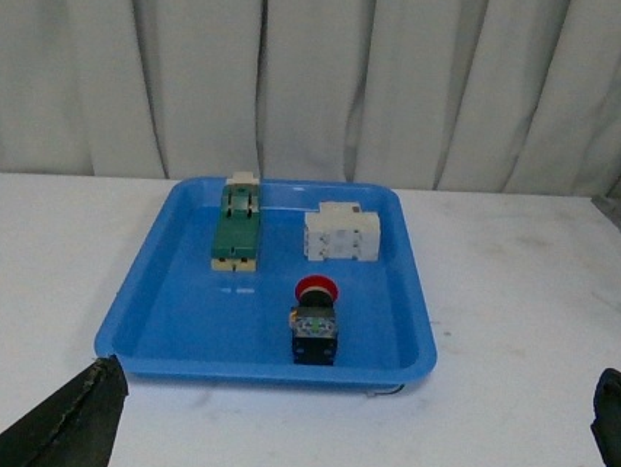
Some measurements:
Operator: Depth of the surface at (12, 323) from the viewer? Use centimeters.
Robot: 50.0 centimeters
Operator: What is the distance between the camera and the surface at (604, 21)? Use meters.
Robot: 0.621 meters
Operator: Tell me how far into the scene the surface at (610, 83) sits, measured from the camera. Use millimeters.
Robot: 663 millimeters
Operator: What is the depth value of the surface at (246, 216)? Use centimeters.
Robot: 61.6 centimeters
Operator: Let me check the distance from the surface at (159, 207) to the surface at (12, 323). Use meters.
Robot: 0.235 meters
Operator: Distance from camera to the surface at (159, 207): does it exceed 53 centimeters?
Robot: yes
